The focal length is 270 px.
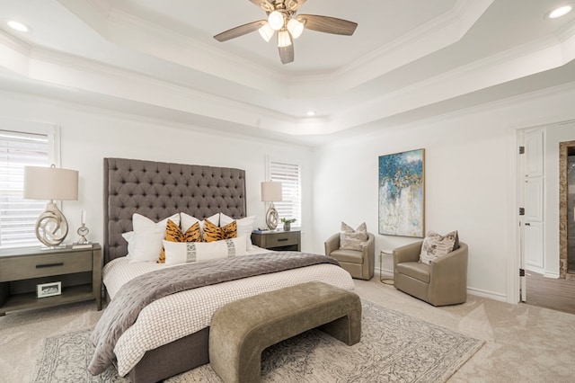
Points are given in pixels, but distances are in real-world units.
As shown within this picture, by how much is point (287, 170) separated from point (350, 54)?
8.30ft

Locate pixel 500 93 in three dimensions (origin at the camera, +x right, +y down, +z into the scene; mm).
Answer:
(2402, -1097, 3037)

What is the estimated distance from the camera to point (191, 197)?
3.83m

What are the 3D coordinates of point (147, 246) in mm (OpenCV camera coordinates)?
(-1492, 590, 2881)

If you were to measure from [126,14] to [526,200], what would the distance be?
6.49 m

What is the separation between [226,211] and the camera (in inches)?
163

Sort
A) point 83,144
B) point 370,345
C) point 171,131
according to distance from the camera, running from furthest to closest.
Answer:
point 171,131 → point 83,144 → point 370,345

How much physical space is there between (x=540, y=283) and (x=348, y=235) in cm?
284

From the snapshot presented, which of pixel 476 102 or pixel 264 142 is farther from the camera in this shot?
pixel 264 142

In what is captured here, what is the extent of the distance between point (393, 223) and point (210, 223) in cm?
276

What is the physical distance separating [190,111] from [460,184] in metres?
3.68

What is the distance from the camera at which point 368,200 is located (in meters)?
4.63

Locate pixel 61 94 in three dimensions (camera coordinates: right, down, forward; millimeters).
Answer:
(-2483, -1061, 2965)

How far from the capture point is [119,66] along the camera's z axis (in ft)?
9.25

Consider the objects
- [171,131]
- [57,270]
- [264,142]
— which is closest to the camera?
[57,270]

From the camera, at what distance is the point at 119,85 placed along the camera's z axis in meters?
3.01

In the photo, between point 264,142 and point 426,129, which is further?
point 264,142

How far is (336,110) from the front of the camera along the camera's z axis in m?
4.18

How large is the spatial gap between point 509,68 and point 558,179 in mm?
2905

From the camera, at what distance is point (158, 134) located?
12.4 ft

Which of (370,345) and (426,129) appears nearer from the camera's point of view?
(370,345)

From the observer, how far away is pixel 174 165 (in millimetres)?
3738

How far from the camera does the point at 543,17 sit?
2207 millimetres
